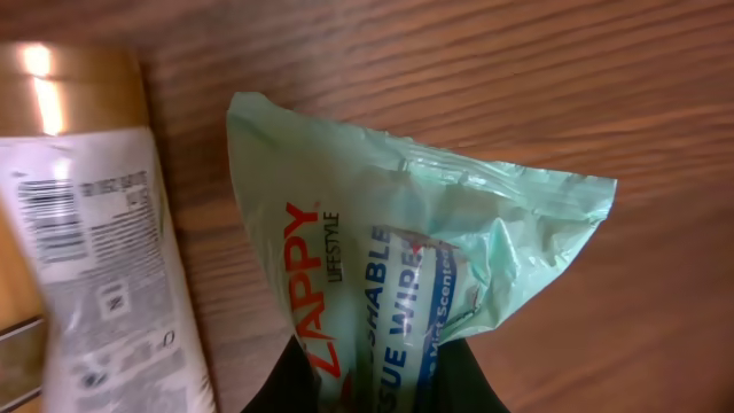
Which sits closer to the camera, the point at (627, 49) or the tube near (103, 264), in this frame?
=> tube near (103, 264)
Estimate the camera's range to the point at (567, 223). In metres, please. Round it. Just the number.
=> 0.21
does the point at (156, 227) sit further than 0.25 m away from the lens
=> No.
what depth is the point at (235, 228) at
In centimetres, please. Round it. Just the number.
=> 17
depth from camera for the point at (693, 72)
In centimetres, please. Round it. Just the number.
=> 21
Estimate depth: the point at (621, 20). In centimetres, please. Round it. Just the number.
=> 19
